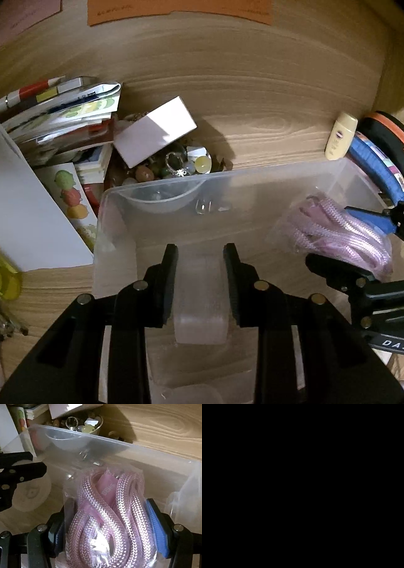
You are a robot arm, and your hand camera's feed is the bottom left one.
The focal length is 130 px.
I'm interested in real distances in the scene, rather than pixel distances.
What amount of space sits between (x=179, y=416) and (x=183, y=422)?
14mm

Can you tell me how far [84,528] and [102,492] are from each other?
0.032 meters

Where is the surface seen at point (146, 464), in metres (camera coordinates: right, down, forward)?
(0.054, -0.025, 0.151)

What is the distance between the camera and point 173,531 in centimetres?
7.4

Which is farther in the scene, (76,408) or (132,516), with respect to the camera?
(76,408)

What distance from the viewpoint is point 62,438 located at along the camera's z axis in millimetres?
187

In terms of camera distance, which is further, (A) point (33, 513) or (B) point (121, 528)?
(A) point (33, 513)

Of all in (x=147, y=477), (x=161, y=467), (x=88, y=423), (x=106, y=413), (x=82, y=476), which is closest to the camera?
(x=82, y=476)

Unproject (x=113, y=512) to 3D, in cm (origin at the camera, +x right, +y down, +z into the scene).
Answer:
(0.9, 1.9, 9.5)

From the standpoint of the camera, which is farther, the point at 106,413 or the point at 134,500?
the point at 106,413

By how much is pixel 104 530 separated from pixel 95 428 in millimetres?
168

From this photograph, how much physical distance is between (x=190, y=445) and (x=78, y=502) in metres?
0.240

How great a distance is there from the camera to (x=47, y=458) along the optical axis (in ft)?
0.807

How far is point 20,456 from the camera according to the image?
0.147m

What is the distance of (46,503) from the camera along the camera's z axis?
0.621 ft

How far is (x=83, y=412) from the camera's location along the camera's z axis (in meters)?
0.210

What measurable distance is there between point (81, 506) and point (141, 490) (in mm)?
49

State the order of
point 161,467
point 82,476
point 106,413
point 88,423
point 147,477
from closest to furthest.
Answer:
1. point 82,476
2. point 161,467
3. point 147,477
4. point 88,423
5. point 106,413

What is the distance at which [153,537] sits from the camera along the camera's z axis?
0.084 metres

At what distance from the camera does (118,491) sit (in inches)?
4.06

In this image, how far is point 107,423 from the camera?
0.255m

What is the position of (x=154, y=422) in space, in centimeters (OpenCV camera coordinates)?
(9.8, -11.5, 21.5)

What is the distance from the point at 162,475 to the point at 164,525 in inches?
3.60
